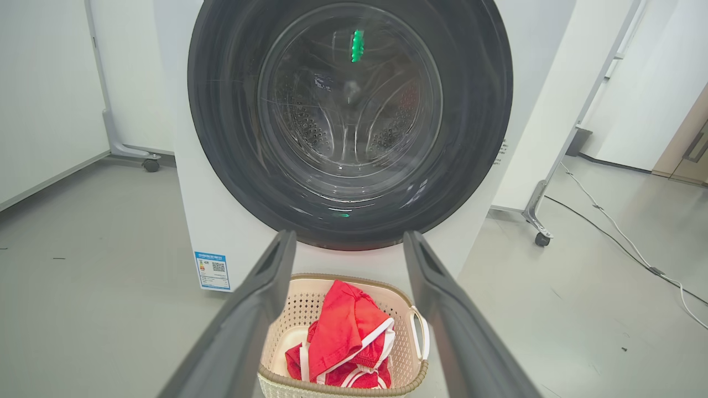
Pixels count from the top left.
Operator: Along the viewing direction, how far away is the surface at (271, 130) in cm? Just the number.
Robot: 44.3
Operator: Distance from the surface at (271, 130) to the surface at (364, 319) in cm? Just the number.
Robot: 35.1
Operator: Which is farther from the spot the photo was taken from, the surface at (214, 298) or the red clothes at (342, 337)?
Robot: surface at (214, 298)
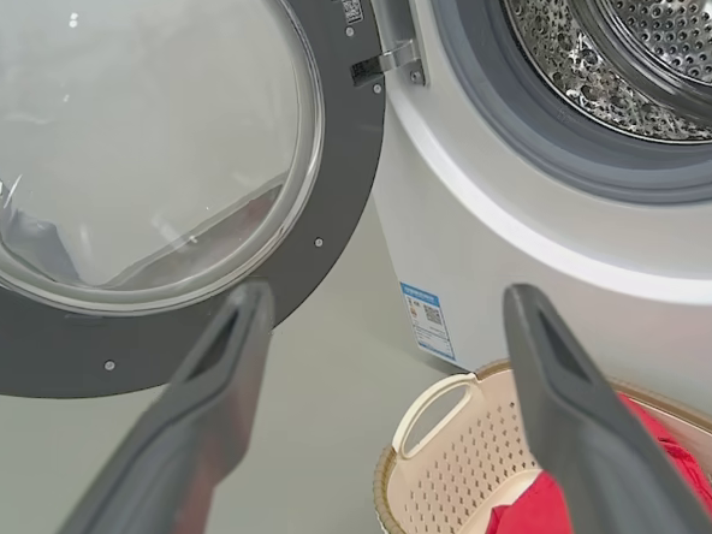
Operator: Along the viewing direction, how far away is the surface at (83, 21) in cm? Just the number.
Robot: 36.3
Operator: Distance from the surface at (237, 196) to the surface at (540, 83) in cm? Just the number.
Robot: 26.5
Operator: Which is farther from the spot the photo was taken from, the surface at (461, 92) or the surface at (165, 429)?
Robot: surface at (461, 92)
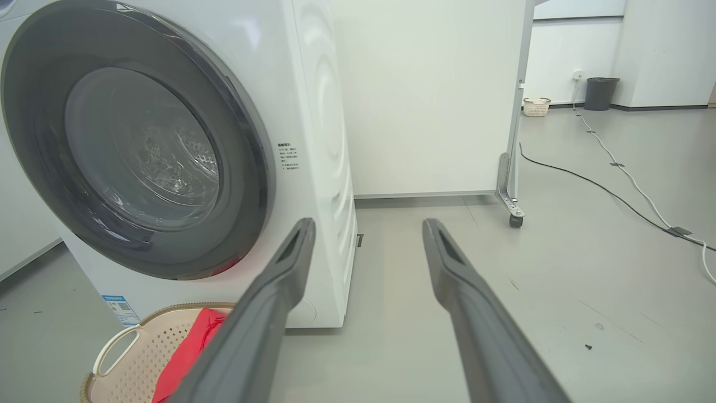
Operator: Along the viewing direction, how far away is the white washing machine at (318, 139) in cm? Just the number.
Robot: 49.6
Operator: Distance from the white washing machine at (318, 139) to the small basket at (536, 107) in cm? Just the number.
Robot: 281.2
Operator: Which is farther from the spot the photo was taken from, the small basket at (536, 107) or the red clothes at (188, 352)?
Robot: small basket
